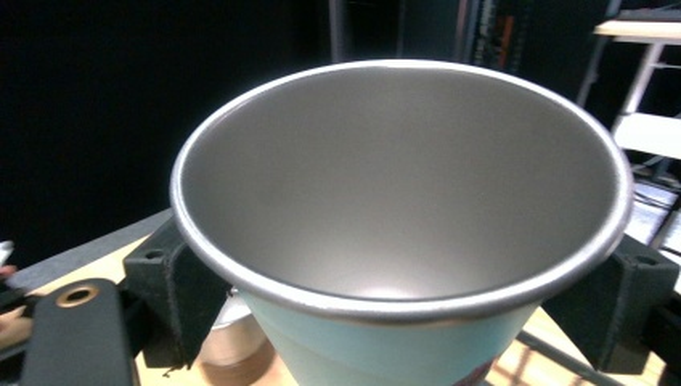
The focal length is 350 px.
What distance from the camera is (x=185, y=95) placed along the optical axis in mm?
1098

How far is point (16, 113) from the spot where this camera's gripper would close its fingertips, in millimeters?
1053

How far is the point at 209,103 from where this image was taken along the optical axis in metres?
1.17

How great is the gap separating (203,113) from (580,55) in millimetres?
1672

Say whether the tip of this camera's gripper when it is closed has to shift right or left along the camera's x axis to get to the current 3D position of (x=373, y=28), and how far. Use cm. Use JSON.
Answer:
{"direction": "right", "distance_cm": 13.4}

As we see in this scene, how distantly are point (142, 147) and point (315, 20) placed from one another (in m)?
0.82

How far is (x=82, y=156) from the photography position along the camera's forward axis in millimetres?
935

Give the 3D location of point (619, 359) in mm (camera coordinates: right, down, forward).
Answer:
(55, 33, 68)

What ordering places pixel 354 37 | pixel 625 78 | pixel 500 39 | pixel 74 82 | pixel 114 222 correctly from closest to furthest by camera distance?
pixel 74 82 < pixel 114 222 < pixel 354 37 < pixel 625 78 < pixel 500 39

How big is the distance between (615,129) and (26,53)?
6.447ft

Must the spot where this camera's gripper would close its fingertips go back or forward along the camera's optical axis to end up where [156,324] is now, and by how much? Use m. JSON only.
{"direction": "back", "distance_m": 0.044}

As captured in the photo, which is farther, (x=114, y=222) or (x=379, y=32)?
(x=379, y=32)

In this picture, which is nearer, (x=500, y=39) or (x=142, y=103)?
(x=142, y=103)

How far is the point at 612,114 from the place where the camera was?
1668 millimetres

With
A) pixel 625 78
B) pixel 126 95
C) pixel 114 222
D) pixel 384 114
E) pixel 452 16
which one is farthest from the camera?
pixel 625 78

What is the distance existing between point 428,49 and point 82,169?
4.020 feet

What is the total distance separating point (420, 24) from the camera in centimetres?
134.4

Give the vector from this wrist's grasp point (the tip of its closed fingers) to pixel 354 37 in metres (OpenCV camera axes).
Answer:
(0.051, -0.660, 1.359)

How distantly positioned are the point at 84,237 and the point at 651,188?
7.464 ft

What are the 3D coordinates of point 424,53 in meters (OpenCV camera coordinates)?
(0.334, -0.545, 1.370)

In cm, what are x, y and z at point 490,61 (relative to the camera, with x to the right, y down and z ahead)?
(82.4, -71.4, 190.0)

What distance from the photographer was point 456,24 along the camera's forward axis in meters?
1.24

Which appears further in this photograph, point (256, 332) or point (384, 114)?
point (256, 332)

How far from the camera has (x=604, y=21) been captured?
1.14m

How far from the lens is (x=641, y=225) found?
1.39 meters

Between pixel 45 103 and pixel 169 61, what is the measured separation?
0.33 metres

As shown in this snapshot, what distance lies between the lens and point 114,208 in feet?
3.40
